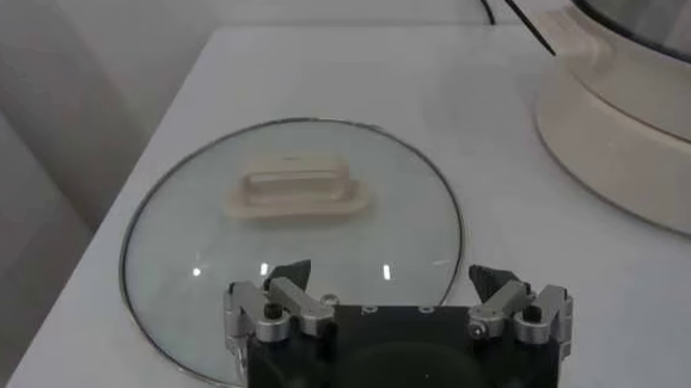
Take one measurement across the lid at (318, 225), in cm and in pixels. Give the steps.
True span ≈ 28.8 cm
Opposite edges: (125, 303), (441, 176)
Span in the image = √((441 - 125)² + (303 - 176)²) = 341 px
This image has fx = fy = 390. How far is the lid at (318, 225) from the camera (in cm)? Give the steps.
Distance = focal length · true span / span in the image = 390 · 28.8 / 341 = 32.9 cm
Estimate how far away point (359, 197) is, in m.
0.328
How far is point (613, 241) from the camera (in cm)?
34.8
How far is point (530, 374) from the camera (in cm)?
13.1
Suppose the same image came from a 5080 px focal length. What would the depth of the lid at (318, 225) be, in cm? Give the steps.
Distance = focal length · true span / span in the image = 5080 · 28.8 / 341 = 429.0 cm
